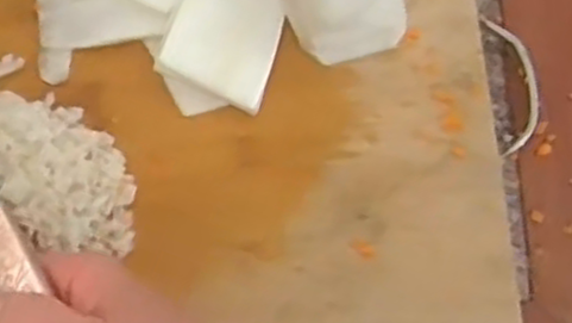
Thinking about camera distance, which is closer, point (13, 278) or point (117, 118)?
point (13, 278)

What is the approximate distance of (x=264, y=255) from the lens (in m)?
0.43

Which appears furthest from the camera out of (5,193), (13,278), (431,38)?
(431,38)

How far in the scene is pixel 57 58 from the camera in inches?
18.70

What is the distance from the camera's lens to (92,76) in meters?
0.47

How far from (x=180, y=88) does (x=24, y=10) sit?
0.353 ft

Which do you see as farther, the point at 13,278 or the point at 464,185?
the point at 464,185

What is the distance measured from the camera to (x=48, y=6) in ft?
1.58

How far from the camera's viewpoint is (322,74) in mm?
467

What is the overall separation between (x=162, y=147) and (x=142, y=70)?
4.6 cm

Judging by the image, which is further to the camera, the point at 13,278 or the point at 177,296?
the point at 177,296

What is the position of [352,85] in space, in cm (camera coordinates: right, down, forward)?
(3.6, -4.2, 46.4)

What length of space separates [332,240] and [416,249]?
0.04 m

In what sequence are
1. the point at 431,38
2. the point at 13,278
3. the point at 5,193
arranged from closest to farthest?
the point at 13,278, the point at 5,193, the point at 431,38

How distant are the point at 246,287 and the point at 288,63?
0.414 ft

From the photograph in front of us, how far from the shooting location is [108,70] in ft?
1.55

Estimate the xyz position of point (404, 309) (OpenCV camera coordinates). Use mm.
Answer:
(60, 75, 429)

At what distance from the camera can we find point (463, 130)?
450 millimetres

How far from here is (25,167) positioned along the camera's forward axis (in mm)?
431

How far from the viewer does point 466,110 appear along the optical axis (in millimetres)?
454

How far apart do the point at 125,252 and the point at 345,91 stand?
0.480 ft

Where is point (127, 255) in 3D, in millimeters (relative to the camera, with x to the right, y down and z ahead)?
(-82, 49, 437)

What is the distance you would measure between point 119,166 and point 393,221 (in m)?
0.15
